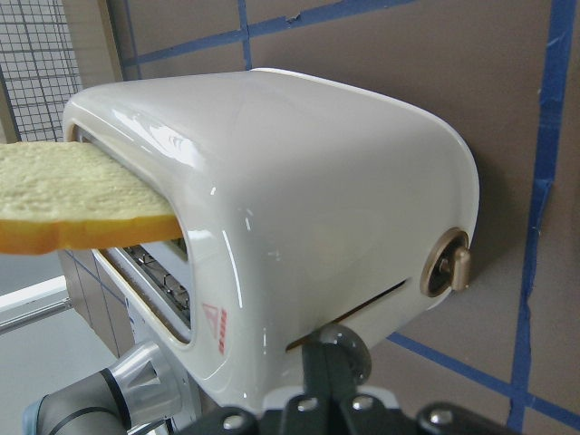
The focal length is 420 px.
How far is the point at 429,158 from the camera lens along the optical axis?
207mm

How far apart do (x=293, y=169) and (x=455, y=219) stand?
0.103m

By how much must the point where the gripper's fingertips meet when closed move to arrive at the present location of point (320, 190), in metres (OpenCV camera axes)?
(-0.001, -0.069, 0.003)

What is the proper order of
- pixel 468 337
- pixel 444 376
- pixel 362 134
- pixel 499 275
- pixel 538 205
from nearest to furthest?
pixel 362 134, pixel 538 205, pixel 499 275, pixel 468 337, pixel 444 376

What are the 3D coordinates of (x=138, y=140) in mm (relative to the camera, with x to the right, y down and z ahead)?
(-71, -34, 190)

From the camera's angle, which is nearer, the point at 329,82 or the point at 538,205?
the point at 538,205

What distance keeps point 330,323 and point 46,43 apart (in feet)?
2.526

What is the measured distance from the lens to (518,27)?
0.205 metres

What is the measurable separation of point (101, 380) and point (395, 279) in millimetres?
690

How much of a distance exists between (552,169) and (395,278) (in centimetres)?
10.0

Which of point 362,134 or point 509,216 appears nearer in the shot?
point 362,134

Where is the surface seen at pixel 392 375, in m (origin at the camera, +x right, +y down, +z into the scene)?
(0.079, 0.130, 0.339)

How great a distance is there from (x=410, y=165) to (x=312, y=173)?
59 mm

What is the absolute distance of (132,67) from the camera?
1.814ft

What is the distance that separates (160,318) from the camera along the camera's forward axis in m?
0.236

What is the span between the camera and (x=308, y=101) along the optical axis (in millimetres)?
237

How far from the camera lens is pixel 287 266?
151 mm

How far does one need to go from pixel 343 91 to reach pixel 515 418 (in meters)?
0.235

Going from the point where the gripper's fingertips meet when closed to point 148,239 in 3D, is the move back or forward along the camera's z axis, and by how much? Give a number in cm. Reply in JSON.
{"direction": "forward", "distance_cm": 2.2}

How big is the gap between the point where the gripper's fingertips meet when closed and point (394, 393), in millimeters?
215

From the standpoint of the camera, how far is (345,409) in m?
0.111

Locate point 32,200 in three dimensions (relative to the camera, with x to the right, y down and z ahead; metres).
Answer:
(-0.104, -0.006, 0.165)

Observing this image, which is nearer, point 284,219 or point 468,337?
point 284,219

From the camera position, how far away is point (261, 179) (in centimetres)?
15.5

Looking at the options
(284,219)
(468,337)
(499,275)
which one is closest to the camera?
(284,219)

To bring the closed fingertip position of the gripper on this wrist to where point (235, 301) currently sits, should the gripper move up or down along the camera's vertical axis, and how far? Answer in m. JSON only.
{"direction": "up", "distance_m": 0.028}

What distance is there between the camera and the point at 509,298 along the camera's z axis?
246 mm
